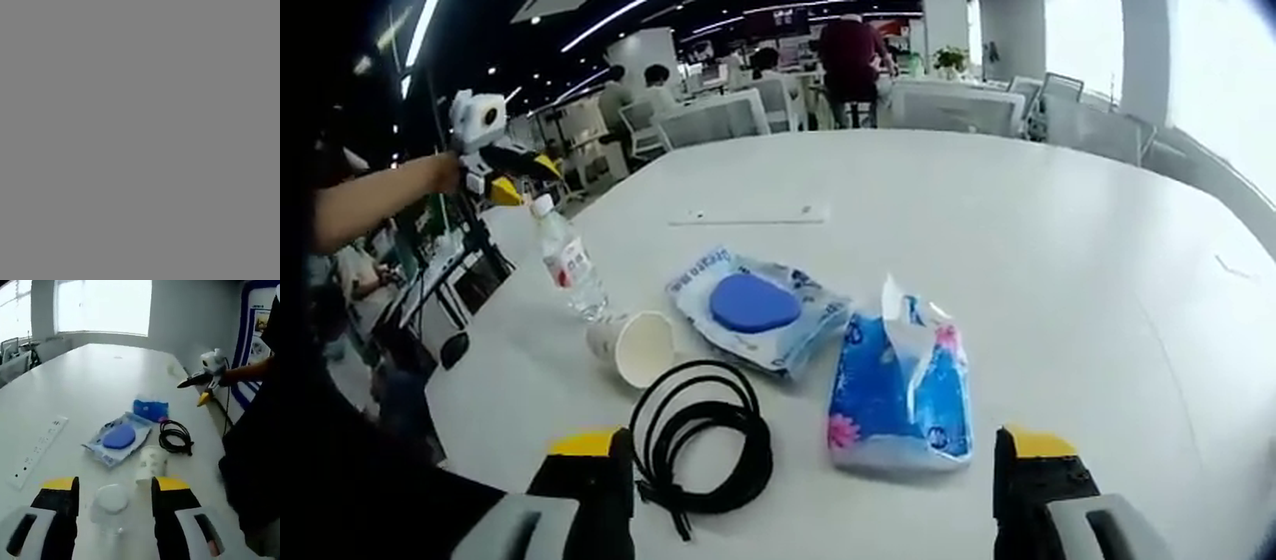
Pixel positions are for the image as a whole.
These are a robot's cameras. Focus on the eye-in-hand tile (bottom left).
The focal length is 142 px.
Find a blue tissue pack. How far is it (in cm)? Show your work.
Position in the image: (150, 409)
Endpoints: (132, 409), (168, 413)
Apparent size = sqrt((168 - 132)**2 + (413 - 409)**2) = 36 px
Real size ~ 13.0 cm
Distance from the camera = focal length * real size / apparent size = 142 * 13.0 / 36 = 51.3 cm
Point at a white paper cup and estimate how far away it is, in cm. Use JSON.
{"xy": [150, 462], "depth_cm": 29.1}
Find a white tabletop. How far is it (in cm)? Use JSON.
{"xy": [82, 385], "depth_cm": 69.3}
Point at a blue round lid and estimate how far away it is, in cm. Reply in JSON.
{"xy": [117, 438], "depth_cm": 39.9}
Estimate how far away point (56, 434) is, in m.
0.422
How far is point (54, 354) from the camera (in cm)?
133.1
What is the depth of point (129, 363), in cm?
100.1
